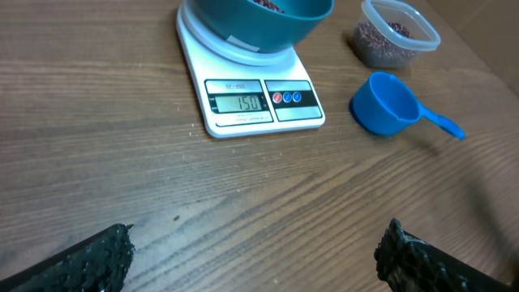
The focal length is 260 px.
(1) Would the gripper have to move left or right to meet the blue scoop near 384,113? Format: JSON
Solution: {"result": "right"}
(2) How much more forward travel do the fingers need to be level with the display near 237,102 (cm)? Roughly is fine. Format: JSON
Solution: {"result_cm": 20}
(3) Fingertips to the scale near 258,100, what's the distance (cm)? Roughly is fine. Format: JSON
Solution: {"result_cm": 22}
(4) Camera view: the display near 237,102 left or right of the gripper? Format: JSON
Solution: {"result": "left"}
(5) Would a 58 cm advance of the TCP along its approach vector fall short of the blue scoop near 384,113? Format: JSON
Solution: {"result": false}
